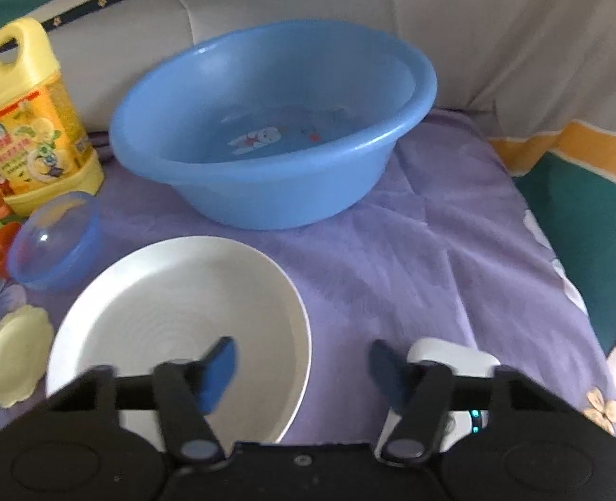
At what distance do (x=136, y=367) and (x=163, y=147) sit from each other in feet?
0.654

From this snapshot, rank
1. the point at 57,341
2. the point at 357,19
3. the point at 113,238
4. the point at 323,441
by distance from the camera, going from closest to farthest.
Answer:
the point at 323,441 → the point at 57,341 → the point at 113,238 → the point at 357,19

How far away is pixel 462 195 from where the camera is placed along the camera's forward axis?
27.2 centimetres

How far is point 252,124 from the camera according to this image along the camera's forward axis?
36.2cm

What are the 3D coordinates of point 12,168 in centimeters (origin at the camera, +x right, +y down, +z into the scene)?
(-32.4, -9.4, 27.8)

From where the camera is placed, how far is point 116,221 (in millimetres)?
301

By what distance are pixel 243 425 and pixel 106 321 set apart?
13.6 centimetres

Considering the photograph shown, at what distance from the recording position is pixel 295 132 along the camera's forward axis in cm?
34.5

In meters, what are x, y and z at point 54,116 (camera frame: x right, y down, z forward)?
(-0.250, -0.136, 0.263)

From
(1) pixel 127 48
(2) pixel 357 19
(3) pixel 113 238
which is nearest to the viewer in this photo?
(3) pixel 113 238

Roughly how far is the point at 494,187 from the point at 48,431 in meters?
0.327

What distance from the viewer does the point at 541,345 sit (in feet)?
0.594

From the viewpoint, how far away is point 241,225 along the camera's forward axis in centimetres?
25.8

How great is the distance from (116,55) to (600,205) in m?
0.572

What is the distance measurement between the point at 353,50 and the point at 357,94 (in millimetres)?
47

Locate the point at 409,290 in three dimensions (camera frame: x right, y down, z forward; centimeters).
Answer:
(6.5, 2.6, 21.8)

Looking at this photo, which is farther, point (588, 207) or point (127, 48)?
point (127, 48)

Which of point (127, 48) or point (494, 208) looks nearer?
point (494, 208)

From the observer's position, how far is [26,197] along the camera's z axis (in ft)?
1.012

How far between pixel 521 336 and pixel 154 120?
34.3 cm

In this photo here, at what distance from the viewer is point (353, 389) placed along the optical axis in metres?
0.181

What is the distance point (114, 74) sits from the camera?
35.0 cm

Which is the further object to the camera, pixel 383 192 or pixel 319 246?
pixel 383 192
